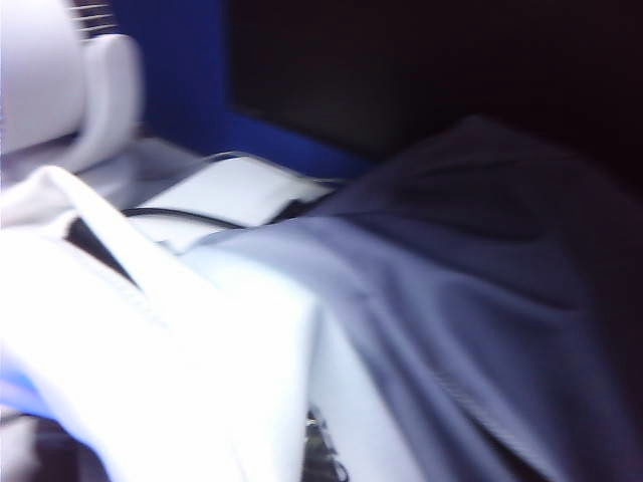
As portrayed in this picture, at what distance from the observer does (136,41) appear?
681 mm

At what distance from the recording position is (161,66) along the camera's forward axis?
0.68 m

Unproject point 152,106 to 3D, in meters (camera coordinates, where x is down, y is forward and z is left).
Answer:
(-0.215, 0.742, 0.283)

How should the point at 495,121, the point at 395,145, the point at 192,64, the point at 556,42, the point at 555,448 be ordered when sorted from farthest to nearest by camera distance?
the point at 192,64 → the point at 395,145 → the point at 495,121 → the point at 556,42 → the point at 555,448

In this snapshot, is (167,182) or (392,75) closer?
(392,75)

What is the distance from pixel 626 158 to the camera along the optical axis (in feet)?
0.97

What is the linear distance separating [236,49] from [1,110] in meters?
0.23

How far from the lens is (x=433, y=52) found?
0.32 meters

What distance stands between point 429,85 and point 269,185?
0.33 m

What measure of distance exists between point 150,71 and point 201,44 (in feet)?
0.42

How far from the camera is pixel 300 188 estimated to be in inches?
24.54

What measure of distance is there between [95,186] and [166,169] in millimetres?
145

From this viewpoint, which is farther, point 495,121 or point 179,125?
point 179,125

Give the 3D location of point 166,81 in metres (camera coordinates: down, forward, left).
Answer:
(-0.239, 0.694, 0.243)

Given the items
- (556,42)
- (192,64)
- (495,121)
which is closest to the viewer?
(556,42)

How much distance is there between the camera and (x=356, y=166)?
594 mm

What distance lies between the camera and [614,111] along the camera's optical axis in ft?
0.94

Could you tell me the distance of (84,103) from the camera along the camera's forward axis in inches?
19.43

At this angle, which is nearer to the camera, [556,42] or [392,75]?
[556,42]

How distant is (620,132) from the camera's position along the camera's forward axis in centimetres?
29.0

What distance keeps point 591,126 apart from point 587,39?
5.4 cm

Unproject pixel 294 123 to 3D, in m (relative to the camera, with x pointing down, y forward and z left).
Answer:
(-0.110, 0.429, 0.030)

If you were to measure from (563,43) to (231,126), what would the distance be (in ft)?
1.60
